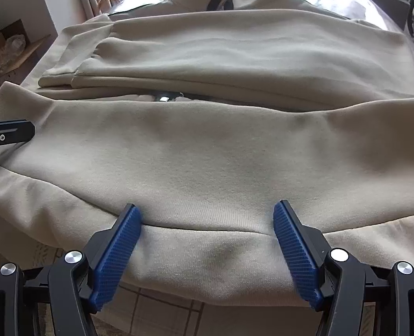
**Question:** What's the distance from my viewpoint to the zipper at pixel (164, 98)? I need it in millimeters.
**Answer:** approx. 181 millimeters

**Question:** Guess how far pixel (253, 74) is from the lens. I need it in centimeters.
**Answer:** approx. 16.4 centimeters

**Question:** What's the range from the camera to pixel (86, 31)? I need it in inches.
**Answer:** approx. 11.5 inches

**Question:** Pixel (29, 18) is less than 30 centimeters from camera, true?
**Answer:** no

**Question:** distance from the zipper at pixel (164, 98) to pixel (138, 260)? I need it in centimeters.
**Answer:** approx. 12.3 centimeters

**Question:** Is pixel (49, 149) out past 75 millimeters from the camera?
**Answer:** yes

